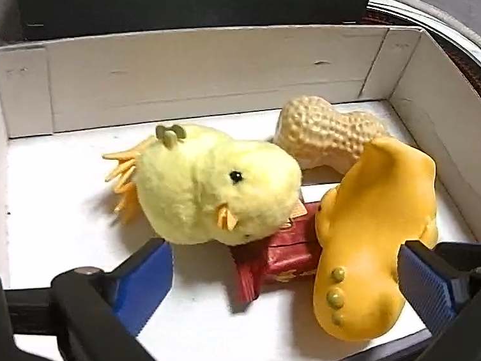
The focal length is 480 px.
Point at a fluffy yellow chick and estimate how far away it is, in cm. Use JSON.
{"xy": [207, 188], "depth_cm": 19.6}
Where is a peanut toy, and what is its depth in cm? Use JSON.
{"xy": [323, 134], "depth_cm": 25.4}
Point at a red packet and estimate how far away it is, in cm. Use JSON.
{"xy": [278, 264], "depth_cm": 21.4}
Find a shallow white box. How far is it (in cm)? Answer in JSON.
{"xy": [213, 66], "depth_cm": 27.6}
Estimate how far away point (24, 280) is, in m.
0.201
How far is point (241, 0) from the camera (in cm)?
34.9
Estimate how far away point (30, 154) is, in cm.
25.1
